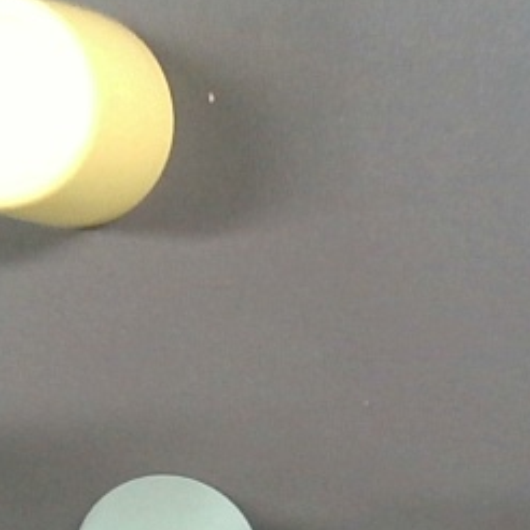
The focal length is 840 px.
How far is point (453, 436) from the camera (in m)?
0.318
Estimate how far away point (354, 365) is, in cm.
31.3
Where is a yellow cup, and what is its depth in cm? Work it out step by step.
Position in the image: (29, 102)
Endpoints: (2, 214), (56, 1)
Size in pixels = sqrt((56 - 2)^2 + (214 - 1)^2) = 220 px
Real size: about 5.7 cm
Distance from the camera = focal length * real size / size in pixels = 840 * 5.7 / 220 = 21.8 cm
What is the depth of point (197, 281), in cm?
30.9
